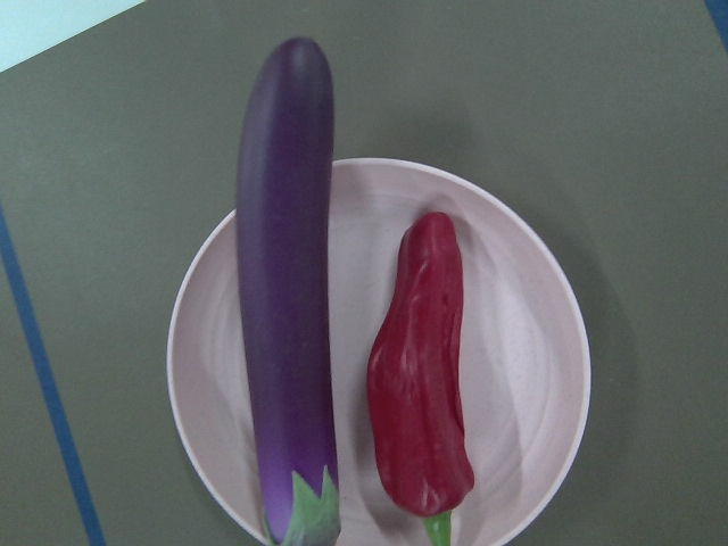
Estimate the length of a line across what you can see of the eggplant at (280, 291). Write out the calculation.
Actual size ≈ 3.7 cm
Endpoints: (238, 292), (326, 291)
Size in pixels = sqrt((326 - 238)^2 + (292 - 291)^2) = 88 px
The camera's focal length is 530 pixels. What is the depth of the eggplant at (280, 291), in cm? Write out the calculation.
Depth = focal length * actual size / size in pixels = 530 * 3.7 / 88 = 22.3 cm
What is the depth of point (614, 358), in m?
0.256
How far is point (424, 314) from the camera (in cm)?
23.4
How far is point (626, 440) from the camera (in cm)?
25.6
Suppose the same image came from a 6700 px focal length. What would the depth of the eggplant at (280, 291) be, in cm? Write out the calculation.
Depth = focal length * actual size / size in pixels = 6700 * 3.7 / 88 = 281.7 cm
